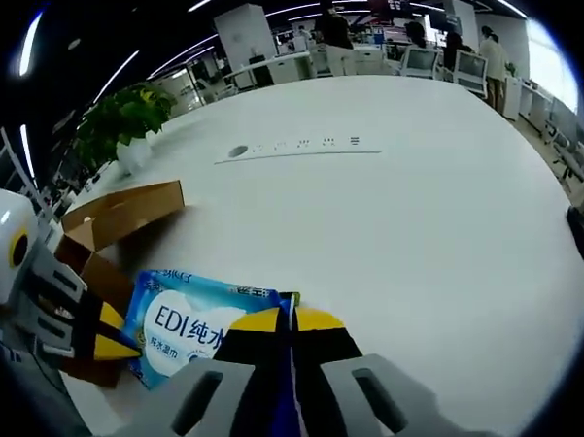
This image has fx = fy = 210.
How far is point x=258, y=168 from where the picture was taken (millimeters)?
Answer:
305
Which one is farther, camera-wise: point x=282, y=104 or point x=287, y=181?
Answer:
point x=282, y=104
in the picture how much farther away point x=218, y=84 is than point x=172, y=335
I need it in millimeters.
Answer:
4093
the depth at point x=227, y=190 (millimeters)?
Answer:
287
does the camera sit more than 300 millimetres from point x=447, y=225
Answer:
no
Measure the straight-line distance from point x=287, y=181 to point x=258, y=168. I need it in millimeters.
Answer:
65
